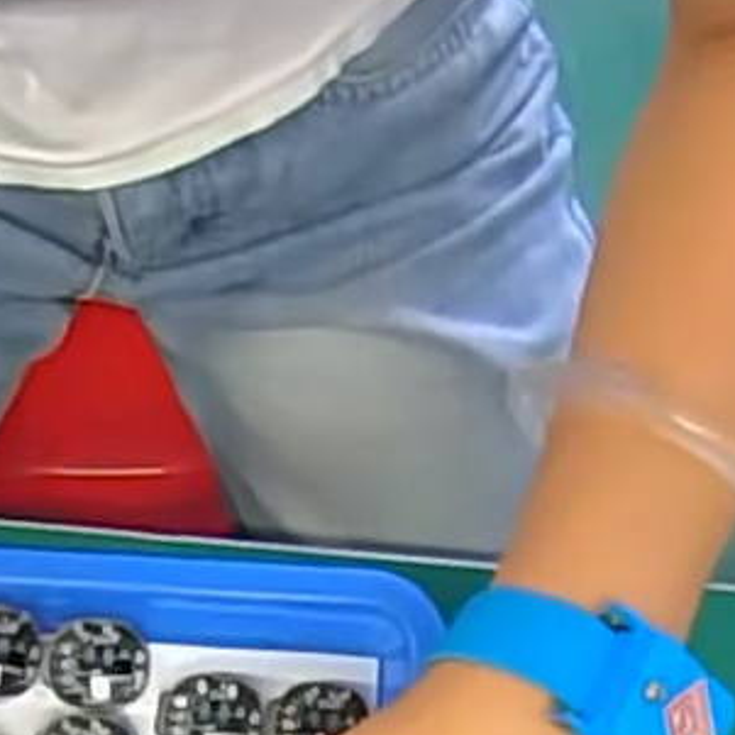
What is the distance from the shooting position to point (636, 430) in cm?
33.7

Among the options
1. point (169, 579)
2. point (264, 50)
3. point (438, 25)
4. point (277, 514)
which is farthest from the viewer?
point (277, 514)

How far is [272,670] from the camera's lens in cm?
39.8

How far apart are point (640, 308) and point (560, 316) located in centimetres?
24.2

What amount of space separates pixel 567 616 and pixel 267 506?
327 millimetres

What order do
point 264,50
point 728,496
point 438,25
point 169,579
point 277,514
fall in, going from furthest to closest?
point 277,514, point 438,25, point 264,50, point 169,579, point 728,496

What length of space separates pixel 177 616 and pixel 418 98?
0.746 feet

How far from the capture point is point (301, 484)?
0.613m

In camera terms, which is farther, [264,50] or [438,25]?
[438,25]

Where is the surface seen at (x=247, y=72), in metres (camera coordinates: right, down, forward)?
(-0.039, -0.094, 0.481)

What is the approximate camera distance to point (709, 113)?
36.0 centimetres

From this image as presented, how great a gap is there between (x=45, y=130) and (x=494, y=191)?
184 millimetres

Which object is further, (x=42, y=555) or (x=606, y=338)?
(x=42, y=555)

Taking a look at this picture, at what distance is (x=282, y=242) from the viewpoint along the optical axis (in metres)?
0.564

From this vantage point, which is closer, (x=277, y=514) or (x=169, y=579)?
(x=169, y=579)

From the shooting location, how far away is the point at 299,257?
1.856 ft

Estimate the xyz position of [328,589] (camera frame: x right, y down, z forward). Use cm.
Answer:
(-1.1, 6.1, 40.0)

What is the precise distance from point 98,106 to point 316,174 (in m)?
0.084

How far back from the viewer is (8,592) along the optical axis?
1.331 ft

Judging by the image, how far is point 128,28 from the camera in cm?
46.4

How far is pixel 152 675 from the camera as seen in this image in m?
0.396

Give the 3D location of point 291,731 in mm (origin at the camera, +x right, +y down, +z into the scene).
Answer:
(-20, 98, 392)
